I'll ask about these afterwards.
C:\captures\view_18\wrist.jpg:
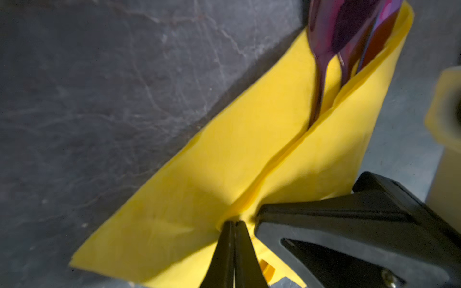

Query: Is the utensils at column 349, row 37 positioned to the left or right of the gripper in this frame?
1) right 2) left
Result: 1) right
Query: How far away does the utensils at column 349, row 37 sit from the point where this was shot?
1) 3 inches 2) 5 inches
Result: 1) 3 inches
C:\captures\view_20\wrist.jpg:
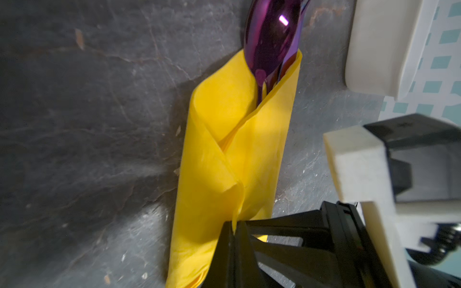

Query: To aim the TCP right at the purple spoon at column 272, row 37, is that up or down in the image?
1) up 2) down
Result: 1) up
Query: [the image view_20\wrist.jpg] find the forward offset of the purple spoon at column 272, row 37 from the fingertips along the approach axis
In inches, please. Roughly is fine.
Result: 2 inches
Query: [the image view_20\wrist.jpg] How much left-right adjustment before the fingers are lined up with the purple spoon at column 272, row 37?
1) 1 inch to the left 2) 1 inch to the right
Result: 2) 1 inch to the right
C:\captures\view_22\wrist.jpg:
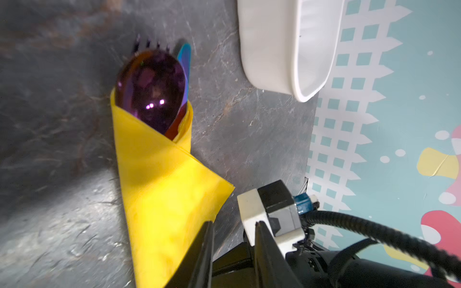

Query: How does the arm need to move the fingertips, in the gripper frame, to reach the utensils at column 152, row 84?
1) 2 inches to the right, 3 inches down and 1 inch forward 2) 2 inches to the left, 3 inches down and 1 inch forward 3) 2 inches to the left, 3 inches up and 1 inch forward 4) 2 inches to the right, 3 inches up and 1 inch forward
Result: 3) 2 inches to the left, 3 inches up and 1 inch forward
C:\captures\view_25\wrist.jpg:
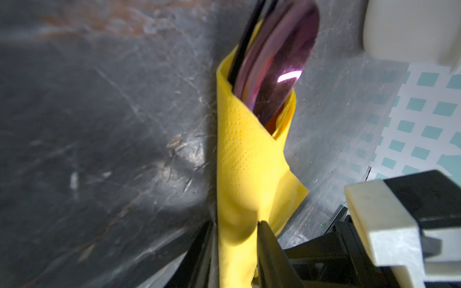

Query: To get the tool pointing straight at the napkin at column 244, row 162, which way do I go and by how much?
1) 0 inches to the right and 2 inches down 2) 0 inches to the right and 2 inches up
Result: 2) 0 inches to the right and 2 inches up
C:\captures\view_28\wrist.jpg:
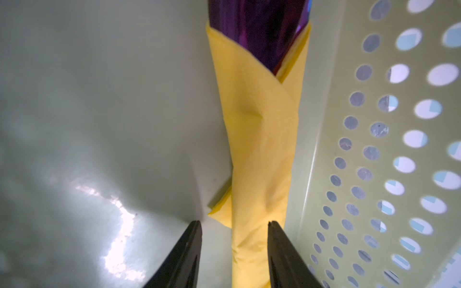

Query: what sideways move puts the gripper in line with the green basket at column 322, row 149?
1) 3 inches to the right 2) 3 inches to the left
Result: 1) 3 inches to the right
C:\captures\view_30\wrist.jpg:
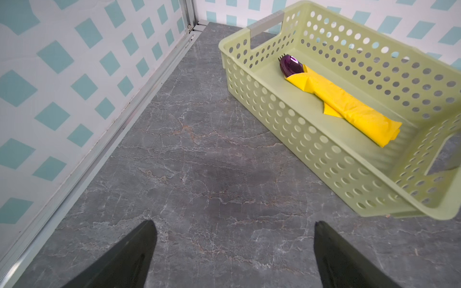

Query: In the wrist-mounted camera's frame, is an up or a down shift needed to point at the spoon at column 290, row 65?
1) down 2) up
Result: 2) up
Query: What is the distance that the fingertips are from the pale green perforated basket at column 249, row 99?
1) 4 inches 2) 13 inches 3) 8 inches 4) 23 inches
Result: 3) 8 inches
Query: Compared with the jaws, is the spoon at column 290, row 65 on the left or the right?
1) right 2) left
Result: 1) right
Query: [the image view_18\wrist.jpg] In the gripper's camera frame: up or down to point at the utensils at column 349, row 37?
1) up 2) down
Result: 1) up
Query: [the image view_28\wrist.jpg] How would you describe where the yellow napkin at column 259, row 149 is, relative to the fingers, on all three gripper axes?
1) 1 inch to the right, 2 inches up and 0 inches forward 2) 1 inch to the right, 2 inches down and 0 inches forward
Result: 1) 1 inch to the right, 2 inches up and 0 inches forward
